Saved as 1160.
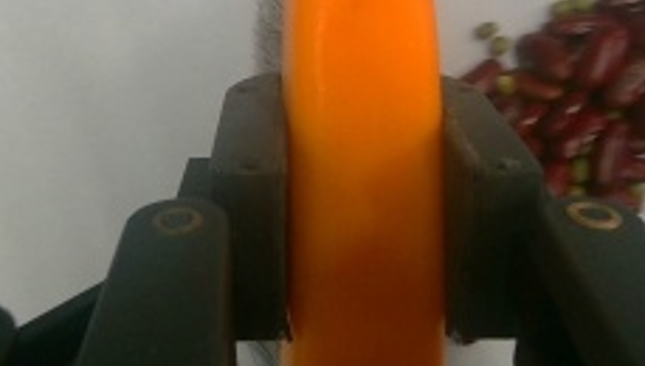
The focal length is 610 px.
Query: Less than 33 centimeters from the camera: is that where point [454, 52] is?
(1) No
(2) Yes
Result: 2
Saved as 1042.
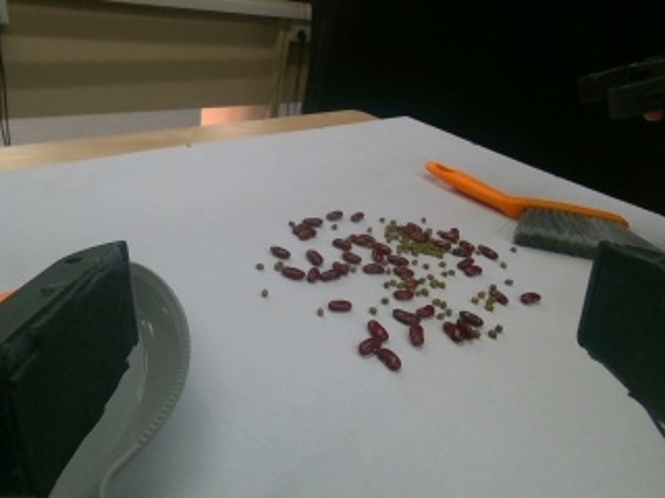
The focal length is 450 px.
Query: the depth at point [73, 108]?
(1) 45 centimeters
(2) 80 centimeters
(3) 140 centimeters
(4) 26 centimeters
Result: 3
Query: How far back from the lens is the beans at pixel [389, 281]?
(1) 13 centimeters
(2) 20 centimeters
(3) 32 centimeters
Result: 3
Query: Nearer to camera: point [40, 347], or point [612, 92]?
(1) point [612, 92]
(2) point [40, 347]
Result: 2
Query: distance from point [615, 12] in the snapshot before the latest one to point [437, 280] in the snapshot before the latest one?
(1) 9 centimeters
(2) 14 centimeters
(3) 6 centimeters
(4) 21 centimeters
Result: 1
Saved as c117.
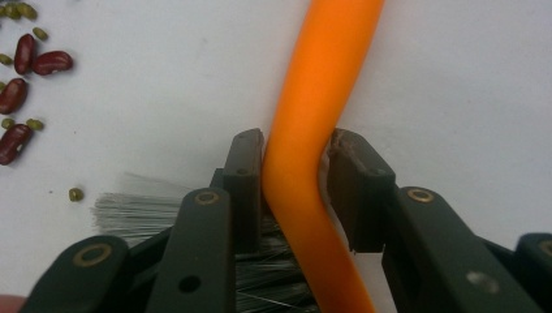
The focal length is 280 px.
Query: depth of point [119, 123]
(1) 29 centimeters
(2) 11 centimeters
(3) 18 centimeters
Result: 2
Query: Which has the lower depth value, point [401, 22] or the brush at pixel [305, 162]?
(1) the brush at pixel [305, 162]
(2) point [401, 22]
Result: 1
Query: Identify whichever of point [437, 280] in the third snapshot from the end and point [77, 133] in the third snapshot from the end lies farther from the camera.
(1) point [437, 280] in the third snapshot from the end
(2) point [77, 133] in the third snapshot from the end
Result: 2
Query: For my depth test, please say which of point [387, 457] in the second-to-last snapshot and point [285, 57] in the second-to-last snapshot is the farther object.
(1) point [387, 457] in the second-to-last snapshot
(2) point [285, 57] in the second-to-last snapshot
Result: 2
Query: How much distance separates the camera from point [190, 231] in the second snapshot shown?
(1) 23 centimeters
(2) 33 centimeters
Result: 2
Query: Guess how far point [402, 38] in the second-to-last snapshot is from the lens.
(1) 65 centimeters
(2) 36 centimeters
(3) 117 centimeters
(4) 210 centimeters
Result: 3
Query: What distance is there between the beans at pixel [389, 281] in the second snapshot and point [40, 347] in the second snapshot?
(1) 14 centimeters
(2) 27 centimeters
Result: 2
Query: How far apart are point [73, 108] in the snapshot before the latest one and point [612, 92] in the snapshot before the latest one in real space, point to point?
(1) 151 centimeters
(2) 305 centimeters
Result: 1
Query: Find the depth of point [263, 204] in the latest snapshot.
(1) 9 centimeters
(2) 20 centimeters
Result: 1
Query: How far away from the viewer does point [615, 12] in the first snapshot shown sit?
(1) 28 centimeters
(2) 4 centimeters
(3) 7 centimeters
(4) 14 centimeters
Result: 4
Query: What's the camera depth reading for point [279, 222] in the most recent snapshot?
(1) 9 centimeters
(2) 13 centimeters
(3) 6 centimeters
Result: 1
